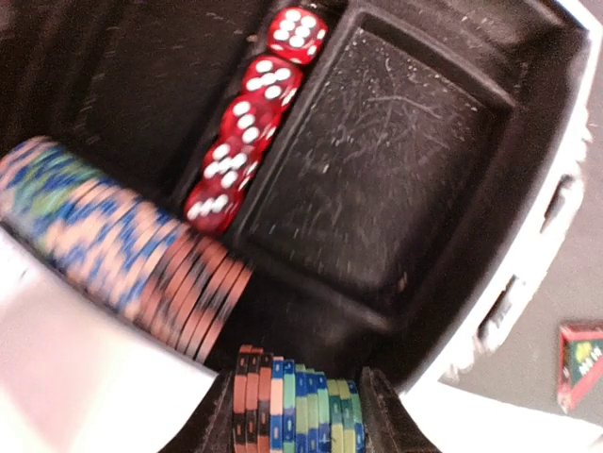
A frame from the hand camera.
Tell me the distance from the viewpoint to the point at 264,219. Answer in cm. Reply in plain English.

I'd say 12.6cm.

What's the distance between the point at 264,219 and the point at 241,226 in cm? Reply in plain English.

I'd say 1.1cm.

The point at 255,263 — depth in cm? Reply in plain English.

Approximately 12.7cm.

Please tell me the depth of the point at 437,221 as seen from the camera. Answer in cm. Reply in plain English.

The camera is 12.3cm from the point at 437,221.

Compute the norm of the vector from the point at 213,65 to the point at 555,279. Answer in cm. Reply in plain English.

19.2cm

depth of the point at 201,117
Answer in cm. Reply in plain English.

The point at 201,117 sits about 12.1cm away.

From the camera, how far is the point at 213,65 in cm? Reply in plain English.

Maybe 11.7cm.

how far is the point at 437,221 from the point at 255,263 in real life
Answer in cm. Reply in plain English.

approx 7.6cm

